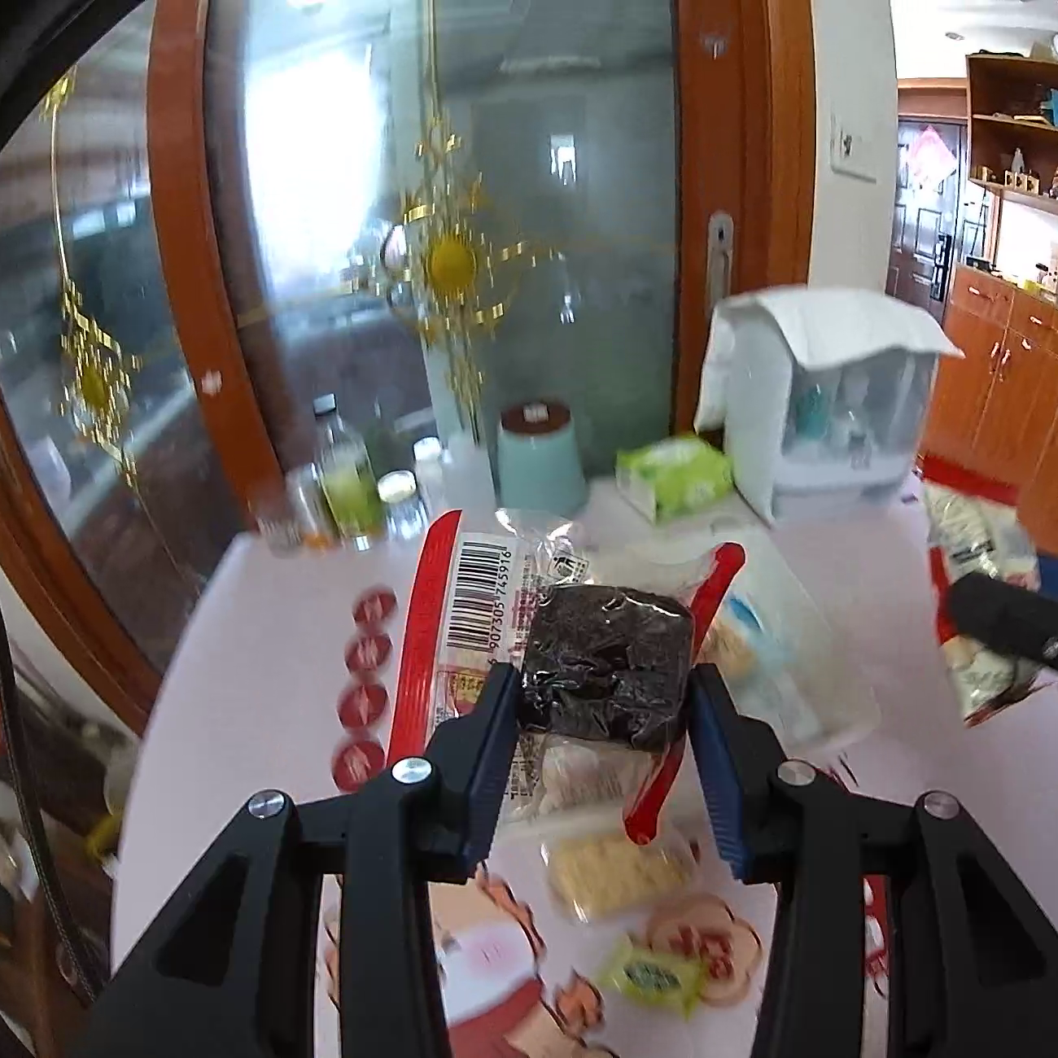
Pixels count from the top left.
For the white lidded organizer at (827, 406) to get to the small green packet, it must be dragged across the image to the left.
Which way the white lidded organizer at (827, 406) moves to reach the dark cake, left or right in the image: left.
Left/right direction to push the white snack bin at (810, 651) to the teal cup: left.
